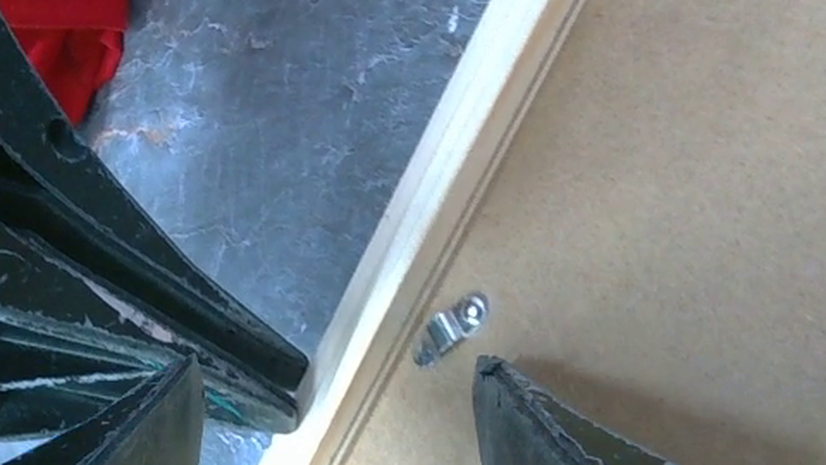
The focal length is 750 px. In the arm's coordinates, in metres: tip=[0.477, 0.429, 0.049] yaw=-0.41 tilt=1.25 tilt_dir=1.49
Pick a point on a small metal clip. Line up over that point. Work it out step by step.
Small metal clip: at (453, 322)
Spot straight below the gripper: (422, 383)
Offset right in the picture ≈ 0.010 m
Offset up in the picture ≈ 0.012 m
Picture right, in the arm's axes = (cos(yaw), sin(yaw)) = (cos(-0.41), sin(-0.41)) = (0.917, -0.399)
Picture up, in the arm's axes = (-sin(yaw), cos(yaw)) = (0.399, 0.917)
Move = offset right * picture right + offset up * picture up = 0.010 * (0.917, -0.399) + 0.012 * (0.399, 0.917) = (0.014, 0.007) m
Target = tip + move = (0.477, 0.429) + (0.014, 0.007) = (0.491, 0.436) m
Distance to move = sqrt(0.014^2 + 0.007^2) = 0.016 m
Lined up to begin with (within 0.02 m)? 0.016 < 0.02, so yes
